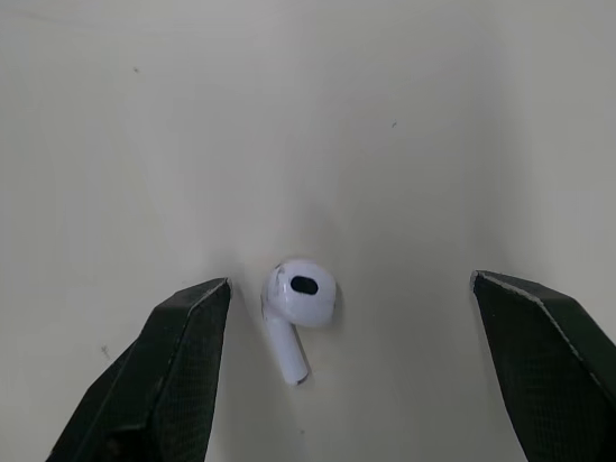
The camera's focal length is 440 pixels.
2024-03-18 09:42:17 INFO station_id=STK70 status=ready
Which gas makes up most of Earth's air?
Nitrogen
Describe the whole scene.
A single white earbud with a black oval mesh lies on a plain, pale surface with a few small dark specks. Two dark gripper fingers reach in from the bottom left and bottom right, one on either side of it.
Estimate how far from the lens the spot at (285, 357) is. [centimeters] Round it. Leave out the unit.
10
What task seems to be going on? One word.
Grasping
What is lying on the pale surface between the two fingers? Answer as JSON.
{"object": "white earbud", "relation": "on", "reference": "pale surface"}
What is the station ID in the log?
The station ID is STK70.
